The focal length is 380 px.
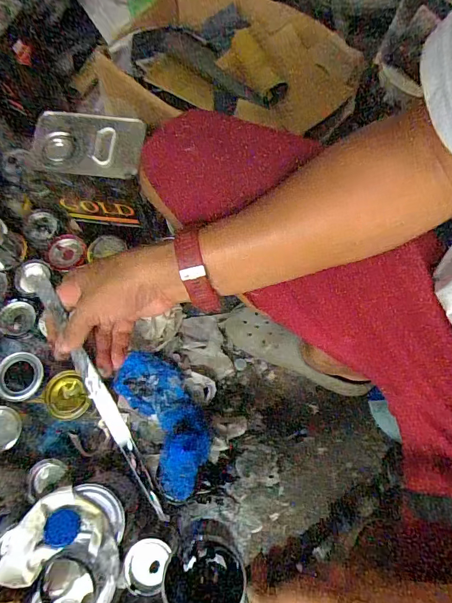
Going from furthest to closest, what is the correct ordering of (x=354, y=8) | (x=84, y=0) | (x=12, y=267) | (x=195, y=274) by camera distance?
(x=84, y=0)
(x=354, y=8)
(x=12, y=267)
(x=195, y=274)

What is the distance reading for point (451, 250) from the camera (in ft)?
1.152

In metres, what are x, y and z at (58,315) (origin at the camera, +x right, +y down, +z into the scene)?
(-0.163, 0.013, 0.369)

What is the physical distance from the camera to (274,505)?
662mm

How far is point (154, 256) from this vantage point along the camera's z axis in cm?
32.0

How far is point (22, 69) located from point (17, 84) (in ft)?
0.092

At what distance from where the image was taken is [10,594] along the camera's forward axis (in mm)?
493

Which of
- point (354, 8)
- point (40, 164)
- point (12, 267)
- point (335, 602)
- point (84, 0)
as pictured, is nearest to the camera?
point (335, 602)

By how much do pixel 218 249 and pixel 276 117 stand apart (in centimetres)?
56.7

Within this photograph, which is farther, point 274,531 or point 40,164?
point 274,531

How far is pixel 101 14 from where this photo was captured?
3.070 feet

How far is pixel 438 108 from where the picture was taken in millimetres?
253

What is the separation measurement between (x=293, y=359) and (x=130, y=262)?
42.0cm

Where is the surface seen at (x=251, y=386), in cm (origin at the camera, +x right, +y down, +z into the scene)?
(4.9, 16.1, 71.9)

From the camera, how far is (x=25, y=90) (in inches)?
27.98

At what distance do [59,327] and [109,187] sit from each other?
0.298m

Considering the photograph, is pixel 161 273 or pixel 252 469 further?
pixel 252 469

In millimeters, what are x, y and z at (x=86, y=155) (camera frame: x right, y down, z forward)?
(-208, -217, 564)

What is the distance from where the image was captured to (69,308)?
36.7cm

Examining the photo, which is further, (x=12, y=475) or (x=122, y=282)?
(x=12, y=475)

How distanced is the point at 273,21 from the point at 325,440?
0.832 m

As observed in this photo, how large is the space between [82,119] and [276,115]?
1.256 feet

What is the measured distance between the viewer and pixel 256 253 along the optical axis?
0.316 m
